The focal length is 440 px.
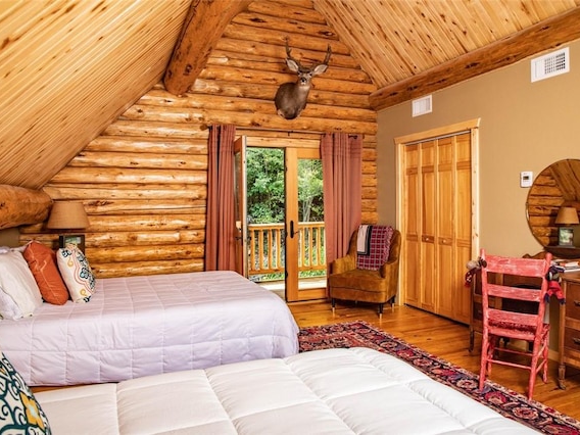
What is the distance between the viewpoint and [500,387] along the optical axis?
10.2ft

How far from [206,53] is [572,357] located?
374cm

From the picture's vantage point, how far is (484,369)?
3.06 m

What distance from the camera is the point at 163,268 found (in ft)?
17.3

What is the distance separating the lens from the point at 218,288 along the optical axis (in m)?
3.67

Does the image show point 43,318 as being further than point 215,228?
No

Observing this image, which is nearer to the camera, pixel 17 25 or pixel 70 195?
pixel 17 25

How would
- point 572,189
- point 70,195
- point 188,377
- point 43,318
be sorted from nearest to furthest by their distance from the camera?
point 188,377 < point 43,318 < point 572,189 < point 70,195

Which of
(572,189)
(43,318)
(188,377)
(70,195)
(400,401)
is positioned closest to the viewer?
(400,401)

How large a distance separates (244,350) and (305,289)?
2.89m

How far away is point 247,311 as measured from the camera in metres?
3.17

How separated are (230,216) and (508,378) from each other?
335cm

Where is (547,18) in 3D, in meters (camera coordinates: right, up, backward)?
(2.08, 1.60, -3.48)

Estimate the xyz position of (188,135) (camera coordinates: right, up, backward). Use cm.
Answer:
(-121, 98, -528)

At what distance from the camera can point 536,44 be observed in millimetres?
3639

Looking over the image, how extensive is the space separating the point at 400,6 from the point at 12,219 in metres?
4.09

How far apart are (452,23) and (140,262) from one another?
4.21 meters

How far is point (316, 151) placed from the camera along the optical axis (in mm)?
5871

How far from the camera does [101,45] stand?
2.65 m

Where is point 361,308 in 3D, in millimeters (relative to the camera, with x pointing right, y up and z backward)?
(898, -1138, -5454)

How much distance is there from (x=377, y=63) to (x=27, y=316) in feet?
15.5

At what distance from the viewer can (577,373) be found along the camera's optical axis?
11.0ft

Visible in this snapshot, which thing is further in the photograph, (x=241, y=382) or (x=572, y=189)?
(x=572, y=189)
